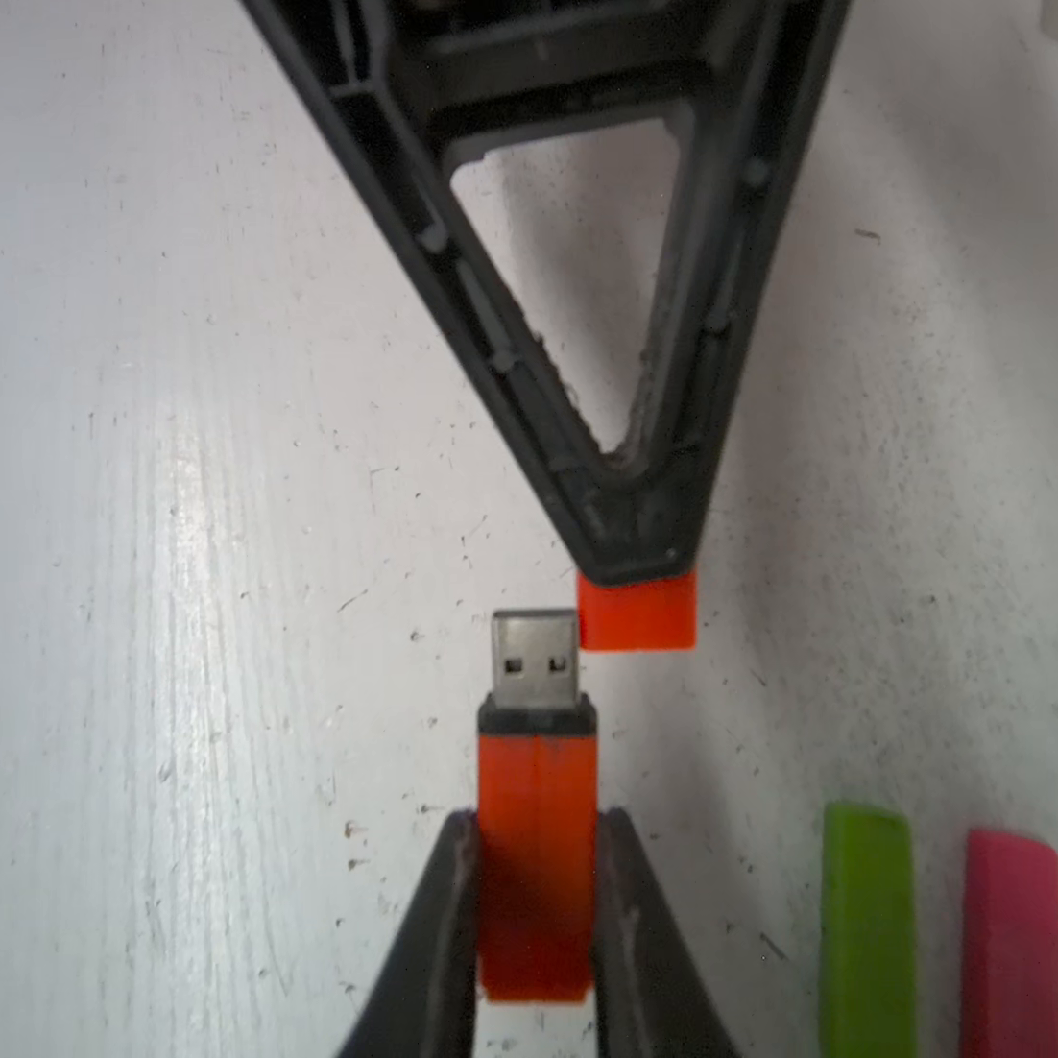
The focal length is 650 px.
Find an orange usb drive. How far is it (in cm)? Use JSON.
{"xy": [538, 724], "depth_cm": 9.2}
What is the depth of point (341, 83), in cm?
6.6
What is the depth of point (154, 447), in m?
0.168
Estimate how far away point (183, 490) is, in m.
0.166
